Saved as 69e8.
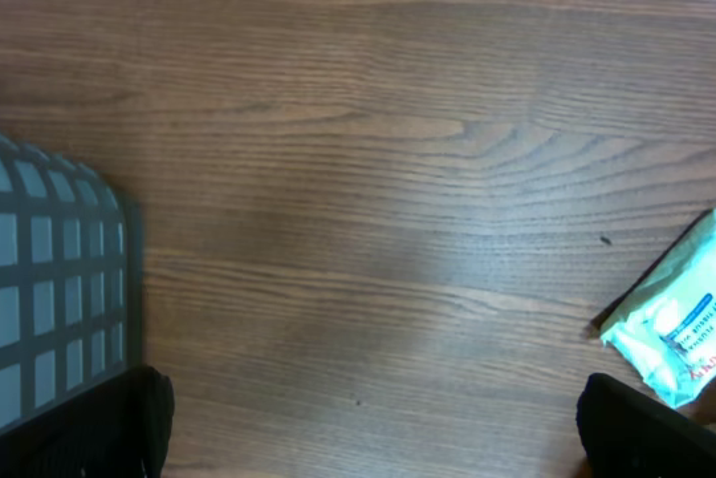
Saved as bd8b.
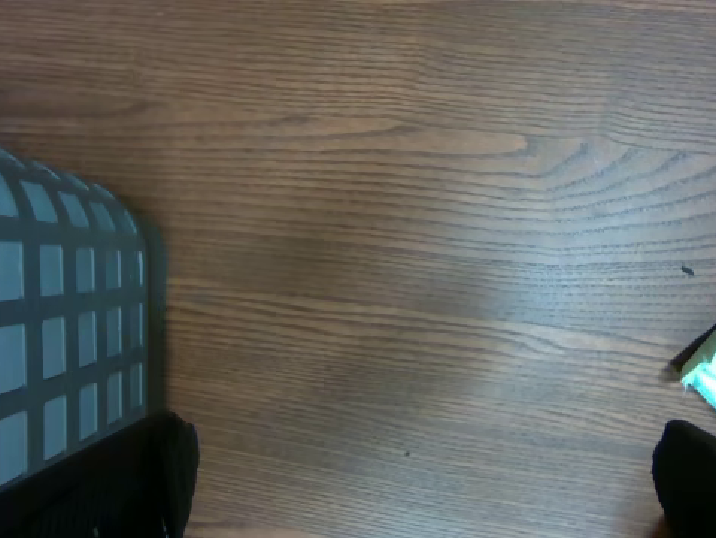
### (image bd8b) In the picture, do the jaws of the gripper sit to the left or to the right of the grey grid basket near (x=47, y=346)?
right

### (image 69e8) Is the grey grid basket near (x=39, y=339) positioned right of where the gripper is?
nope

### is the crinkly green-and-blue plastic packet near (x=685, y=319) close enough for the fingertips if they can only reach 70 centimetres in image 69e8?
yep

